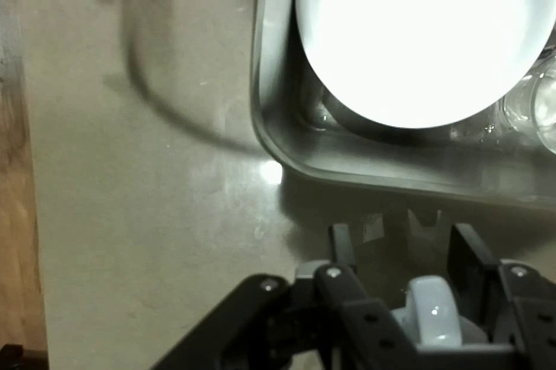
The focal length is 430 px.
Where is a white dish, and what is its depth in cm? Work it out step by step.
Location: (418, 61)
Opposite edges: (310, 64), (532, 64)
Apparent span = 532 - 310 = 222 px
True span ≈ 13.9 cm
Depth = focal length × true span / apparent span = 430 × 13.9 / 222 = 26.9 cm
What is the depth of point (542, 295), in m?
0.116
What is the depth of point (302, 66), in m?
0.331
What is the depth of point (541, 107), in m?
0.342
